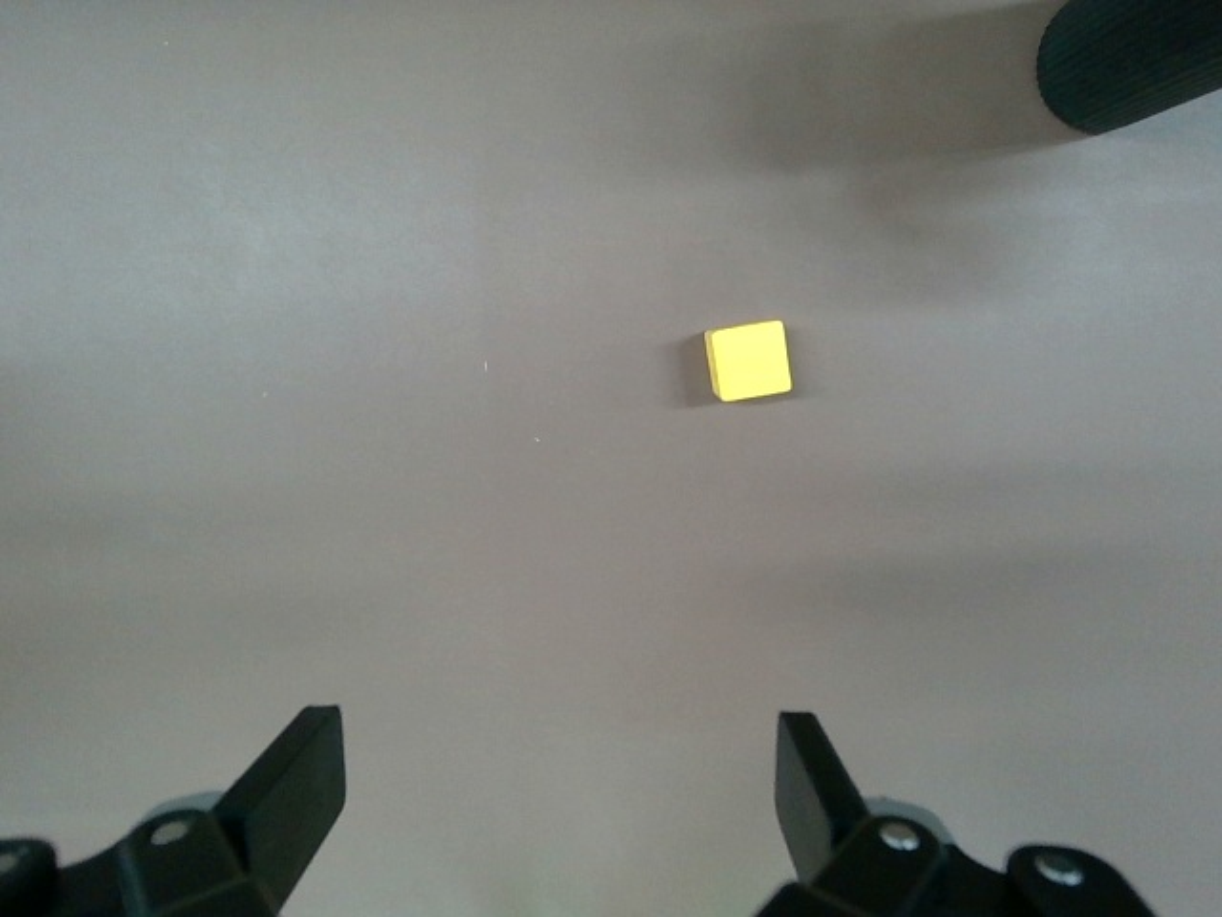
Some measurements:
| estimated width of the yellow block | 0.055 m |
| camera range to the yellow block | 0.509 m |
